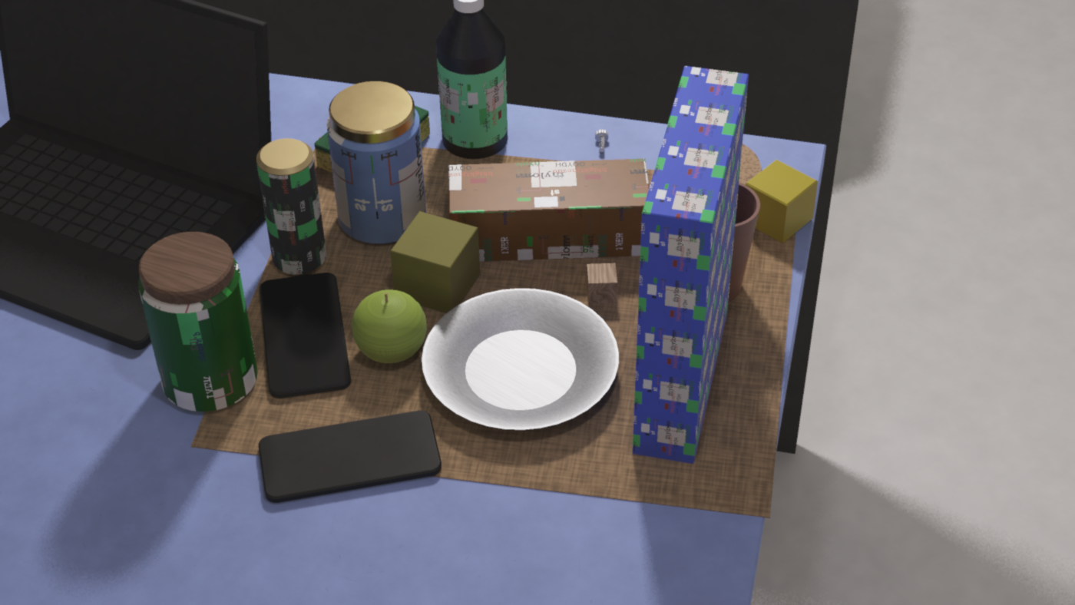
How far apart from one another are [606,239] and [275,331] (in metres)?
0.331

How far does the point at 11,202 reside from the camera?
1.737 meters

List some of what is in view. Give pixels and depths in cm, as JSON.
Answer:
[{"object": "phone", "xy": [348, 456], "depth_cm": 149.2}]

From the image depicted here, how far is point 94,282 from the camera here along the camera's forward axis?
5.416ft

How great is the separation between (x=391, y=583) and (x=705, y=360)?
319 mm

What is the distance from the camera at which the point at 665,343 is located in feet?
4.585

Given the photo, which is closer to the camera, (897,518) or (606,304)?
(606,304)

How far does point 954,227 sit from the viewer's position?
2862mm

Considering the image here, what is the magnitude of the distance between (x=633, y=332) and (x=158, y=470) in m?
0.451

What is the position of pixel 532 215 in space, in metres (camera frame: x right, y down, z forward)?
(-0.005, -0.083, 1.643)

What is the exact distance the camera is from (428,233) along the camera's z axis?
1.620 meters

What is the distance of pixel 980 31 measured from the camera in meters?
3.266

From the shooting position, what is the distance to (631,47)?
207.6cm

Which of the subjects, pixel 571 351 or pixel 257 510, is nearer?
pixel 257 510

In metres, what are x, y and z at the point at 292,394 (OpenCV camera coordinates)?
(-0.221, 0.083, 1.550)

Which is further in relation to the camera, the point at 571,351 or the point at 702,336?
the point at 571,351

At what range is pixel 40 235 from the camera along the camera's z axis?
1.701 metres

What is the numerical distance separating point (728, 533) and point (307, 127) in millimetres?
687
